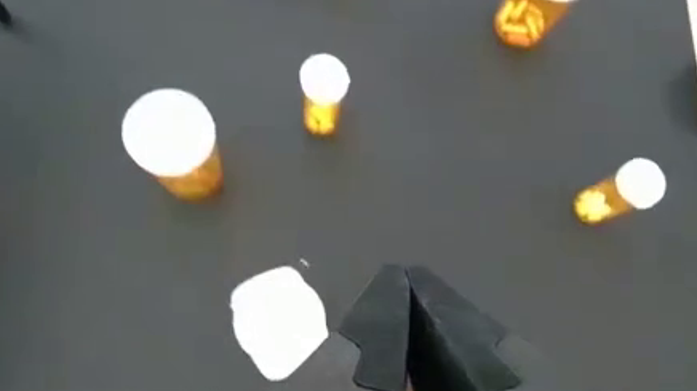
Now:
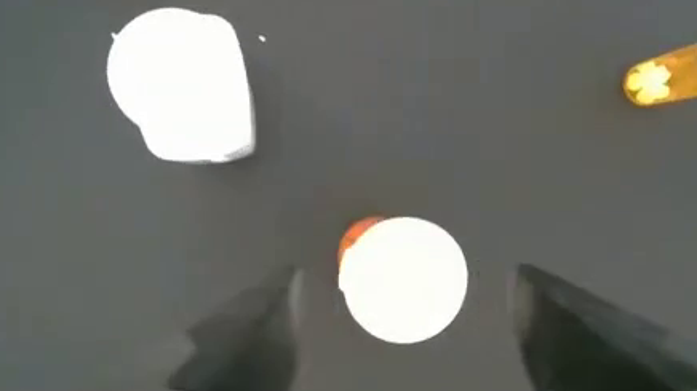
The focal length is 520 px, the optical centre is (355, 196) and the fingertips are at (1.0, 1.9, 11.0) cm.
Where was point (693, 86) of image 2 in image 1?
[623, 203]
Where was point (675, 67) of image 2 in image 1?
[607, 191]
